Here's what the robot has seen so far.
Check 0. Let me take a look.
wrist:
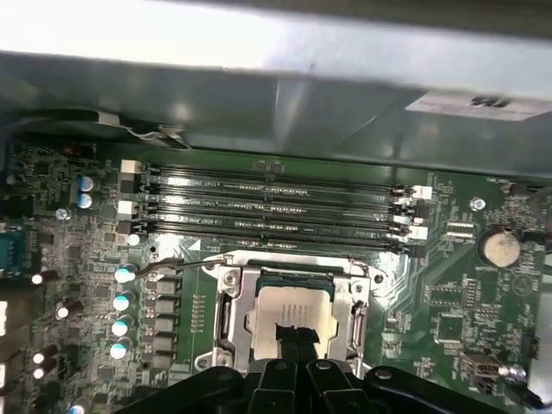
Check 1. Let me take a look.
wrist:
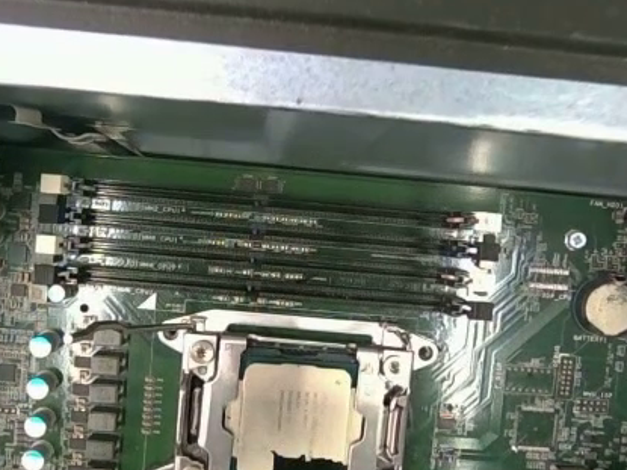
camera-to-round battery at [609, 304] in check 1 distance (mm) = 228
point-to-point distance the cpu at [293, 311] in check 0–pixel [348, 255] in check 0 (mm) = 43
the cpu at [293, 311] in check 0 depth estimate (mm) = 186
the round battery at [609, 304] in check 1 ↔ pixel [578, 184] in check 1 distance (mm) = 52
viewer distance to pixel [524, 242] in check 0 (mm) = 196
